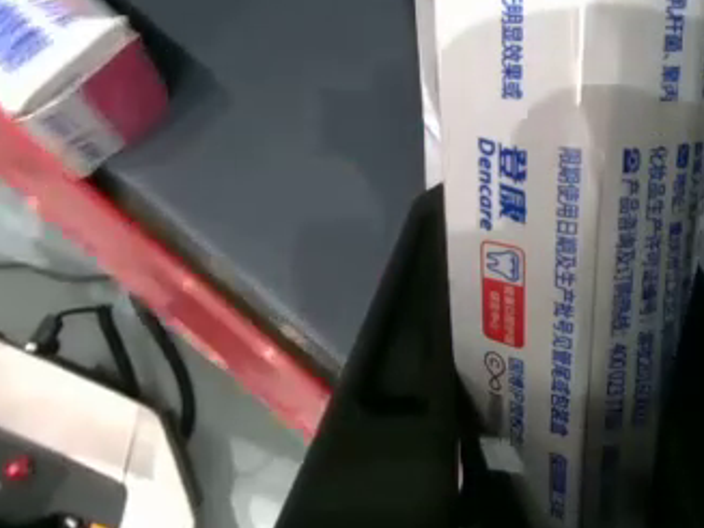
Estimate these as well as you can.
which of the spot at column 384, row 360 and the spot at column 240, row 227 does the camera see from farther away
The spot at column 240, row 227.

which of the spot at column 222, row 395 and the spot at column 390, row 350 does the camera see from farther away
The spot at column 222, row 395.

which of the spot at column 304, row 272 and the spot at column 612, row 429 does the camera see from farther away
The spot at column 304, row 272.

What's the distance to the spot at column 386, row 50 from the camera position?
Approximately 29.3 cm.

